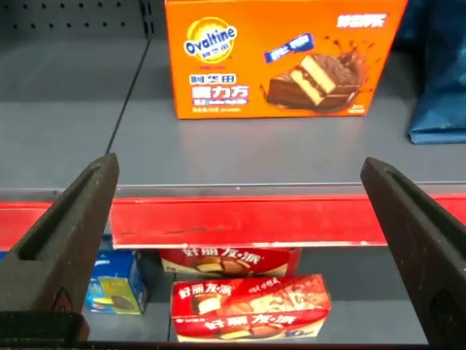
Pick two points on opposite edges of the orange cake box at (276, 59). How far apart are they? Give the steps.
Physical size ≈ 17.6 cm
Opposite edges: (171, 59), (386, 59)
Size in the image = 386 - 171 = 215 px
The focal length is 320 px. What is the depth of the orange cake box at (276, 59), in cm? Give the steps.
Distance from the camera = focal length * physical size / size in the image = 320 * 17.6 / 215 = 26.2 cm
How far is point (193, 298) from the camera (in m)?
0.489
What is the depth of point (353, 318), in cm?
56.4
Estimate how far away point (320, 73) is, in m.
0.267
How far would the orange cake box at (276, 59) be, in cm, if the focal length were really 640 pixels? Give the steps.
Distance from the camera = focal length * physical size / size in the image = 640 * 17.6 / 215 = 52.4 cm
